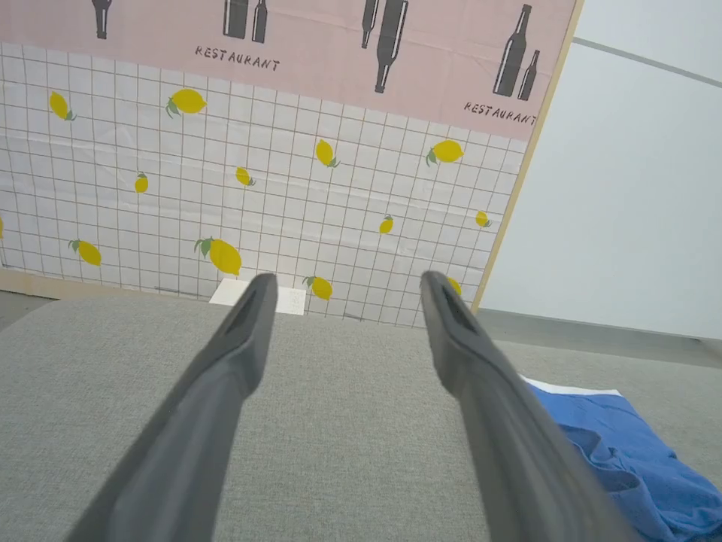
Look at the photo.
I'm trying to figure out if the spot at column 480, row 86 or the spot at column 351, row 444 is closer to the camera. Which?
spot at column 351, row 444
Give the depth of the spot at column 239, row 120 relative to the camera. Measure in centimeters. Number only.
77
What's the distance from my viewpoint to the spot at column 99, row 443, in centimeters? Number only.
24
